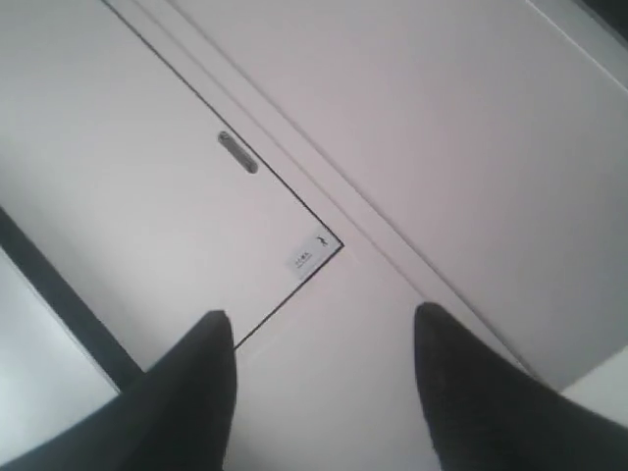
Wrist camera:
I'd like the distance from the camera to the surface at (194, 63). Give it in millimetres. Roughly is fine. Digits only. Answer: 762
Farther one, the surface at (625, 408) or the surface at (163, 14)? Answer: surface at (163, 14)
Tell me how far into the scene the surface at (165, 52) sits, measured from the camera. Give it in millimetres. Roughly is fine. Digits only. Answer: 769
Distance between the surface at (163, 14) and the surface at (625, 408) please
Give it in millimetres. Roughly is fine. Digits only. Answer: 812
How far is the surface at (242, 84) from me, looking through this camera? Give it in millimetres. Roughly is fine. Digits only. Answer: 747
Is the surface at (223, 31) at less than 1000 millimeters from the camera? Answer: yes
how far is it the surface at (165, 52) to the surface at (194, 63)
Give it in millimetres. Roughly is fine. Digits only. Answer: 52
